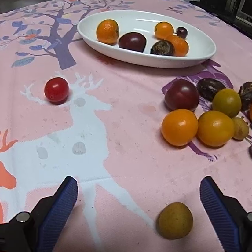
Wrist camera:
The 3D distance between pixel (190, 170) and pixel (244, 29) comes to 1191mm.
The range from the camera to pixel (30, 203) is 130mm.
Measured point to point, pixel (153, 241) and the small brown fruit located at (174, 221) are 26mm apart.
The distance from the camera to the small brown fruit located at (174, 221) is 114mm.
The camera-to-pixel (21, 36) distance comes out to 332mm.
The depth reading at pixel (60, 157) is 162mm.
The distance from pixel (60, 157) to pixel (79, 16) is 410mm.
